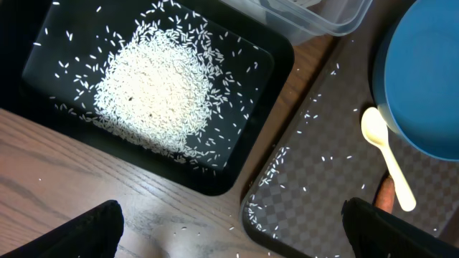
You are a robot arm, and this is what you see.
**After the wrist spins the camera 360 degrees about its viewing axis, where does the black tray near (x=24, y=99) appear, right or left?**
left

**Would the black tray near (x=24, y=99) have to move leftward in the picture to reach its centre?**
no

